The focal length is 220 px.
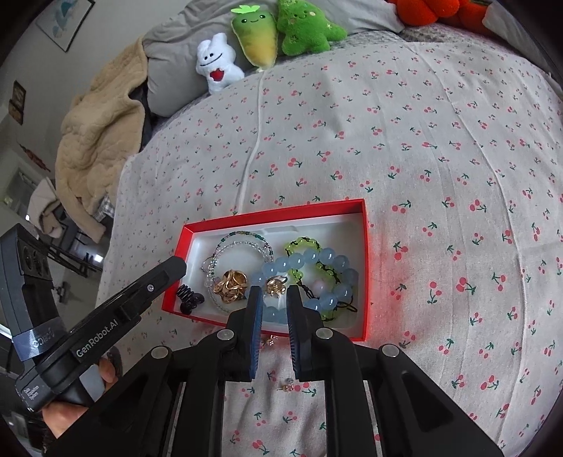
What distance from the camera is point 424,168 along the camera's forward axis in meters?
0.167

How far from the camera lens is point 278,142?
28.3 cm

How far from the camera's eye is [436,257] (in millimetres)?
138

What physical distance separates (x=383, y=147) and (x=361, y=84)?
132 millimetres

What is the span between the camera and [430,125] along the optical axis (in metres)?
0.184

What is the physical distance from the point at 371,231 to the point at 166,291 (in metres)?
0.202

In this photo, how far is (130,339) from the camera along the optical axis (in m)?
0.266

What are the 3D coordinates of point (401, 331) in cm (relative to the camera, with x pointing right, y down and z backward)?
(9.3, 7.0, -12.9)

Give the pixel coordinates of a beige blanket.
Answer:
(94, 150)

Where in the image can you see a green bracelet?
(302, 241)

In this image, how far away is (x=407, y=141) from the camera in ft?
0.622

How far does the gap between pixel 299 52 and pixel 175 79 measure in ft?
1.442

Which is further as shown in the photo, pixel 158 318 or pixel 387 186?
pixel 158 318

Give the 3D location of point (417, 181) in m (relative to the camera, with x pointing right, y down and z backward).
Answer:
(0.135, -0.053, -0.168)

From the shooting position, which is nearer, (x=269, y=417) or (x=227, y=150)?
(x=269, y=417)

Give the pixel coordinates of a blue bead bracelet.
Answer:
(316,270)

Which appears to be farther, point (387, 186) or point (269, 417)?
point (387, 186)

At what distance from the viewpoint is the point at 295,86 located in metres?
0.292

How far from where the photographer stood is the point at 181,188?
353 mm

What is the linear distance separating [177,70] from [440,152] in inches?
30.30
